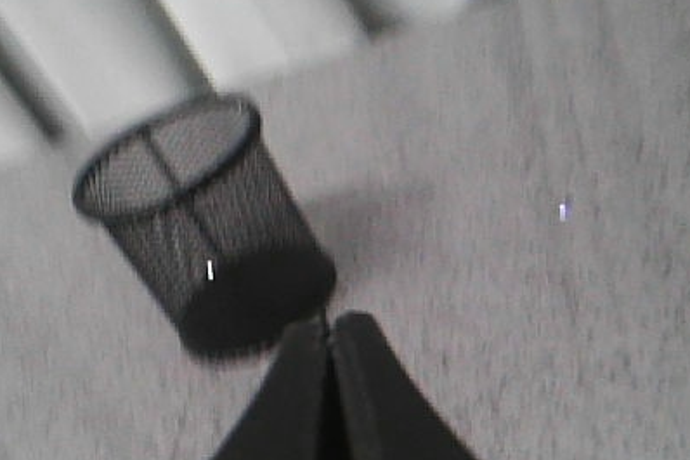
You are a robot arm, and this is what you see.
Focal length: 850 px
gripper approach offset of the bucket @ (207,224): 212 millimetres
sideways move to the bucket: left: 48 millimetres
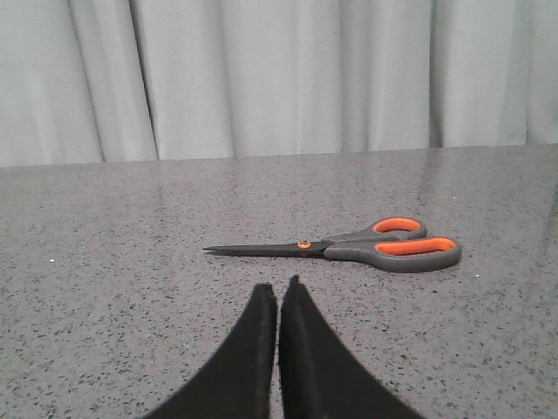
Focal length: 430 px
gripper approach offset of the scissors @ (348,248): 200 millimetres
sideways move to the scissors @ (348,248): right: 57 millimetres
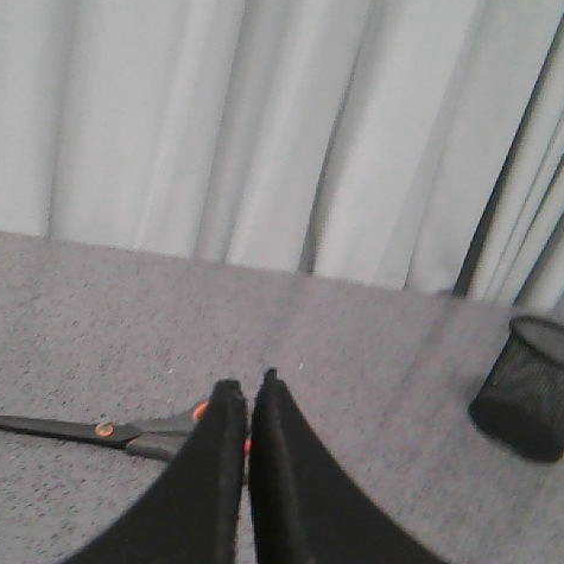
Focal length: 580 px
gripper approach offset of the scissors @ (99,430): 218 millimetres
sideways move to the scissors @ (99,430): left: 95 millimetres
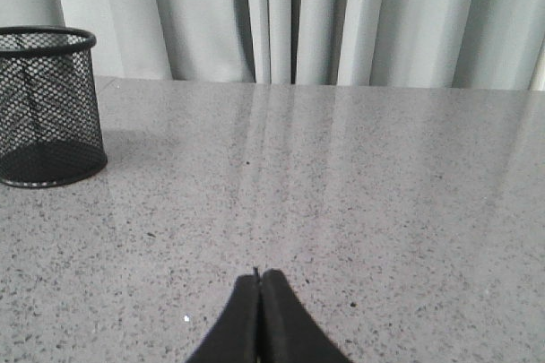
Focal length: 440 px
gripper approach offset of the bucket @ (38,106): 195 millimetres
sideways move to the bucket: left: 145 millimetres
